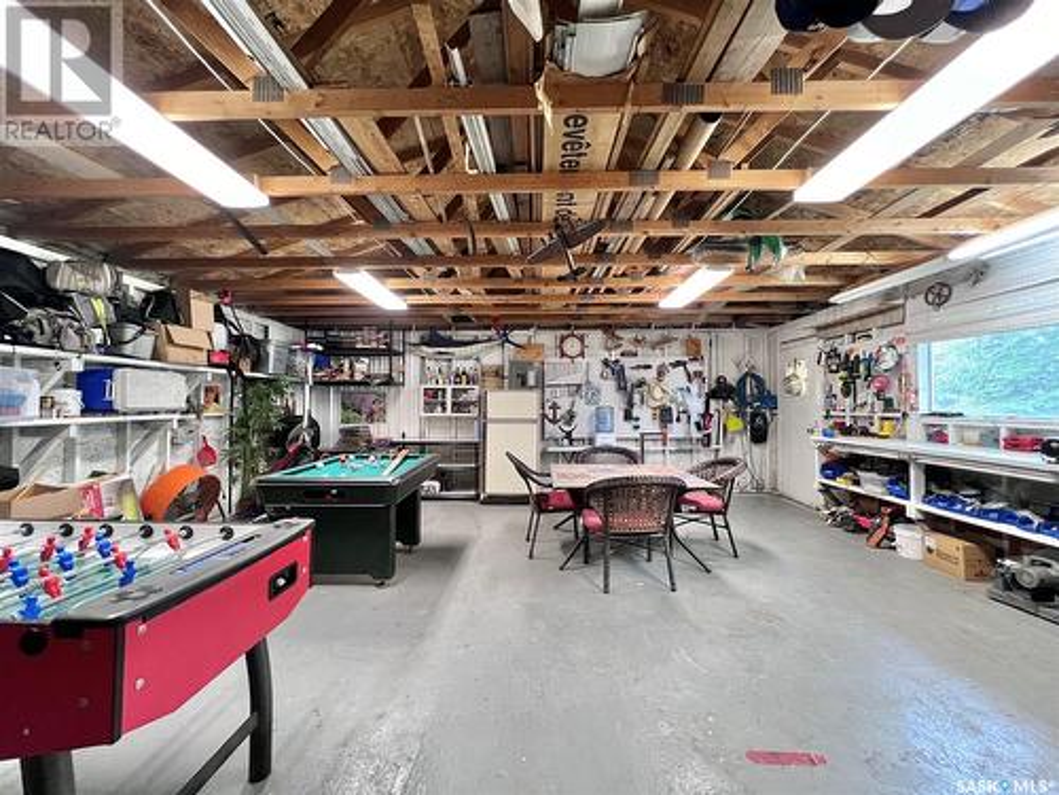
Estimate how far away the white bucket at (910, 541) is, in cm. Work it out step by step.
Edges: (909, 523), (909, 559)
Real size ≈ 33.1 cm
Size in the image = 559 − 523 = 36 px
Focal length ≈ 490 px
Depth = focal length × real size / size in the image = 490 × 33.1 / 36 = 450.5 cm
